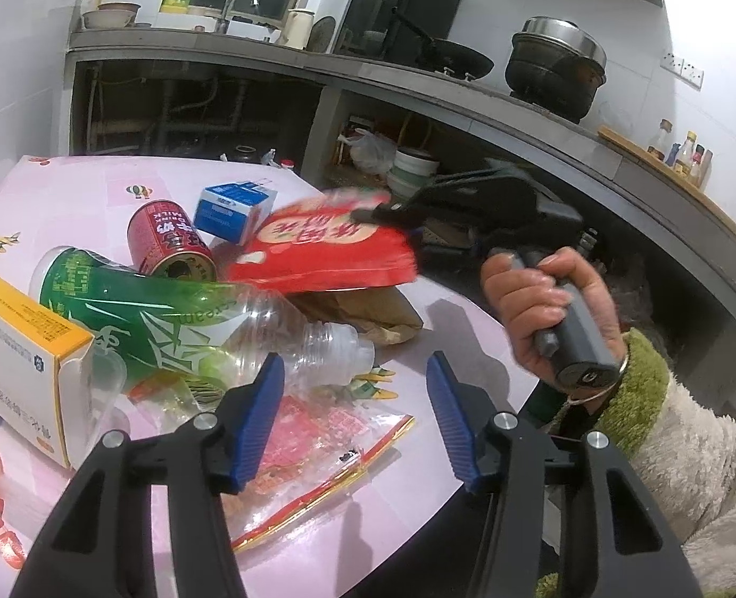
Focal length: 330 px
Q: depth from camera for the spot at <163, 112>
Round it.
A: 42 in
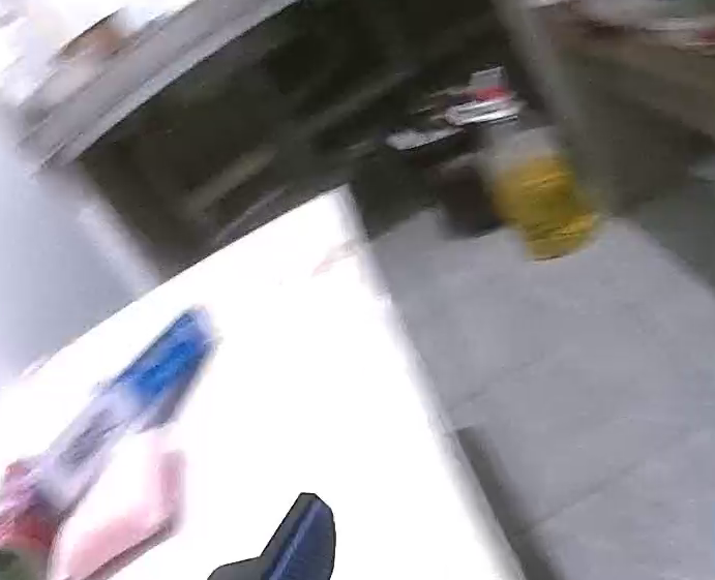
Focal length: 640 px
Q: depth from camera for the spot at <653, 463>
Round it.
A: 29 in
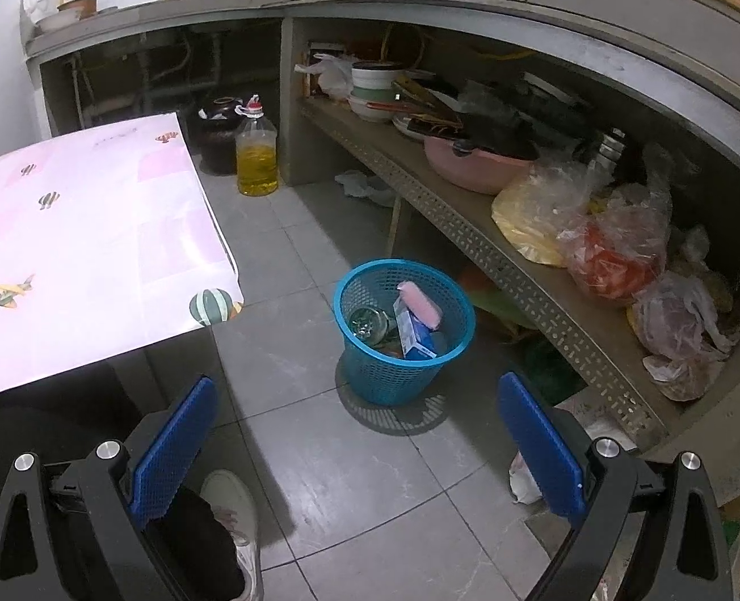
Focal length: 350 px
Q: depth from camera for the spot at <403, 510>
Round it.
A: 22 in
